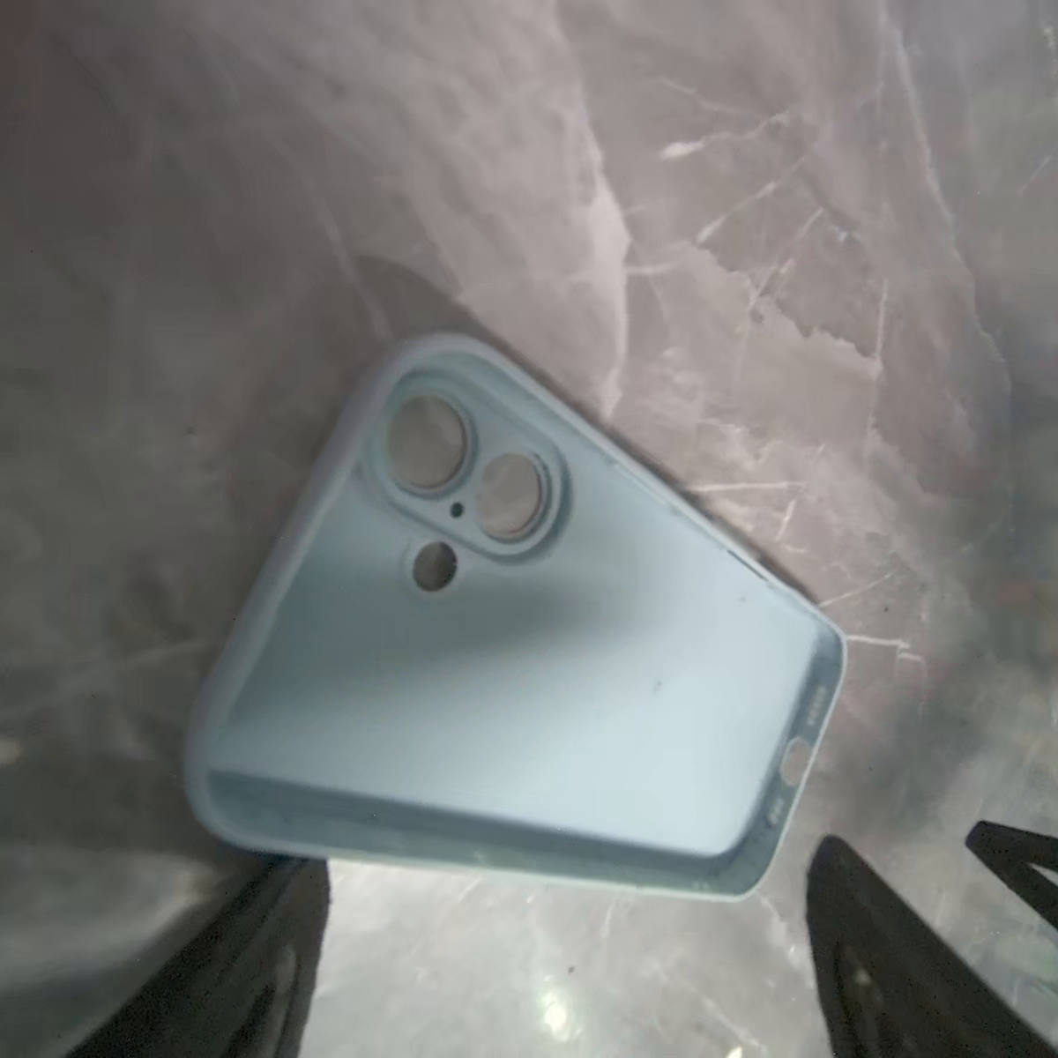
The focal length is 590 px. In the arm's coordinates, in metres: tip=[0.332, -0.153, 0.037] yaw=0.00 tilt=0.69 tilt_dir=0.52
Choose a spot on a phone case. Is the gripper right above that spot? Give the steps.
Phone case: pixel (568, 714)
Spot straight below the gripper: (490, 798)
Error right in the picture ≈ 0.017 m
Error up in the picture ≈ 0.012 m
Picture right, in the arm's axes = (cos(yaw), sin(yaw)) = (cos(0.00), sin(0.00)) = (1.000, 0.000)
Picture up, in the arm's axes = (-sin(yaw), cos(yaw)) = (0.000, 1.000)
Move = error right × picture right + error up × picture up = 0.017 × (1.000, 0.000) + 0.012 × (0.000, 1.000) = (0.017, 0.012) m
New position = tip + move = (0.332, -0.153) + (0.017, 0.012) = (0.349, -0.141) m
Length of the move = √(0.017² + 0.012²) = 0.021 m
Lined up (within 0.02 m)? 0.021 ≥ 0.02, so no
